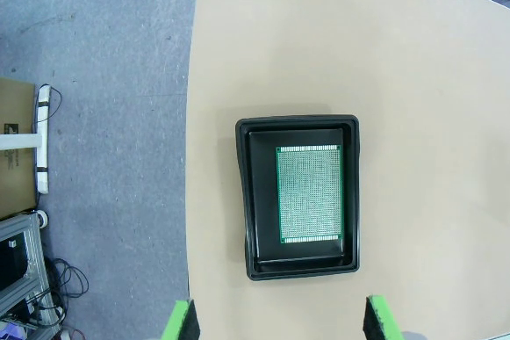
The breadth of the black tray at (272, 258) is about 131 mm.
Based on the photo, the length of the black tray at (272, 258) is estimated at 189 mm.
